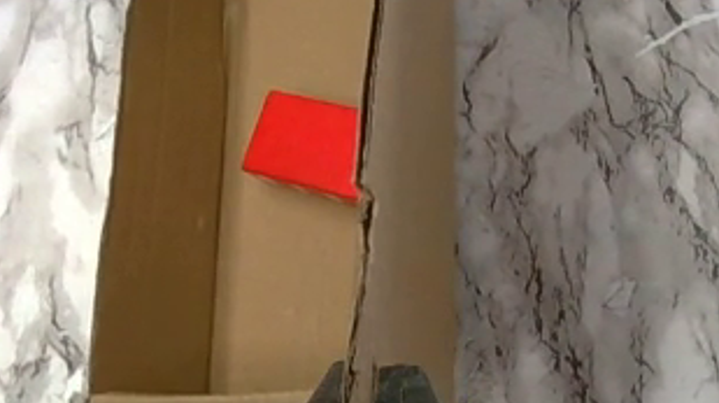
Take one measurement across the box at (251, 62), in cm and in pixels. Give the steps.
Actual size ≈ 10.4 cm
Opposite edges: (123, 62), (451, 63)
Size in the image = √((451 − 123)² + (63 − 62)²) = 328 px
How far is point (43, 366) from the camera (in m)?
0.344
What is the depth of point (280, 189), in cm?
30.7
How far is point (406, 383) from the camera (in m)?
0.132
